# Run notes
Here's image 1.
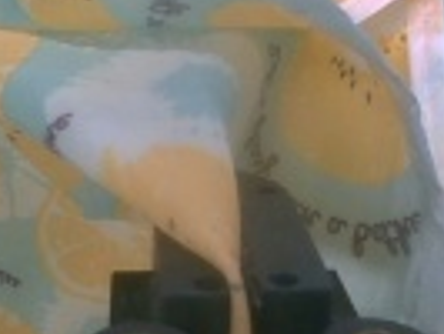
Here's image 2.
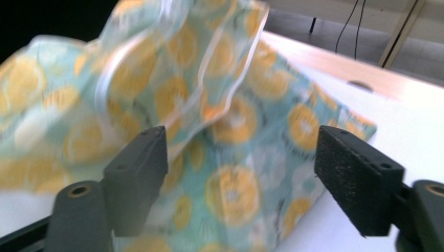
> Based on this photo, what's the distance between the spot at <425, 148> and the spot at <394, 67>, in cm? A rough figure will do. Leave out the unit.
145
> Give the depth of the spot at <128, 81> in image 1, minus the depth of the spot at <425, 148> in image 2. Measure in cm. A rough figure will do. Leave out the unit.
-17
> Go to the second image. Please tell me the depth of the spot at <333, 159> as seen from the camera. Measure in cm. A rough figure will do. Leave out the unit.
9
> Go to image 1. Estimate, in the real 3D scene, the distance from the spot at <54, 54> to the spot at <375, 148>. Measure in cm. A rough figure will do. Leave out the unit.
6
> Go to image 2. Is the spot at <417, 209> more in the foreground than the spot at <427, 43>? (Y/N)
Y
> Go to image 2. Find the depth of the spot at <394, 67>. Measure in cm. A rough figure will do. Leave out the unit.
141
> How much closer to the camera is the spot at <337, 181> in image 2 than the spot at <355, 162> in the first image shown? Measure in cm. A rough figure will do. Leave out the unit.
5
